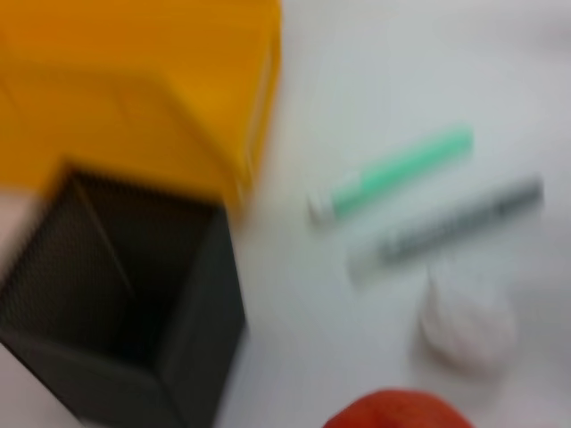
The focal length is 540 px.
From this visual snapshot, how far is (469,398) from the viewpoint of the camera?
0.276 metres

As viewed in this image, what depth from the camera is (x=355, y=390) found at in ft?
0.918

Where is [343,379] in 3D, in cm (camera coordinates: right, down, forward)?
(3.3, 8.5, 28.3)

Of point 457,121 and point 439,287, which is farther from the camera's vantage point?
point 457,121

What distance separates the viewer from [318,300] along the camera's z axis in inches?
12.13

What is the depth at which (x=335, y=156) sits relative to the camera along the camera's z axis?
365 mm

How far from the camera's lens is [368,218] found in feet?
1.106

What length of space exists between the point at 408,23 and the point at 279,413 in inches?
12.47

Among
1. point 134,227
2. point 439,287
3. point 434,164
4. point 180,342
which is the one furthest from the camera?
point 434,164

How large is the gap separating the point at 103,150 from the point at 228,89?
0.126 meters

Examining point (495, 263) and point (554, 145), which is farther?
point (554, 145)

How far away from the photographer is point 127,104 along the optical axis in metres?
0.273

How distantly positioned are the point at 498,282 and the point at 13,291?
0.813ft

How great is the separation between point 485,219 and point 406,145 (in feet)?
0.238

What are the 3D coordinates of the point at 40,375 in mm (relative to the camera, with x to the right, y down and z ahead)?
(-95, 64, 219)

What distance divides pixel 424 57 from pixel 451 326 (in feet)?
0.743

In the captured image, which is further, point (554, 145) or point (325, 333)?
point (554, 145)

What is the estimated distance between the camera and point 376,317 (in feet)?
0.989

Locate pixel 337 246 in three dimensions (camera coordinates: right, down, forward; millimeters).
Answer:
(35, 18, 327)

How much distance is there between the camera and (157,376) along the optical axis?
0.598 feet

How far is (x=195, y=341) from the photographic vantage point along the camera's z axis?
214 mm

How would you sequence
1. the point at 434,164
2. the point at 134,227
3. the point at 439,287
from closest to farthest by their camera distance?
the point at 134,227 < the point at 439,287 < the point at 434,164

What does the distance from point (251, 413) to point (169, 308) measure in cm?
6.9
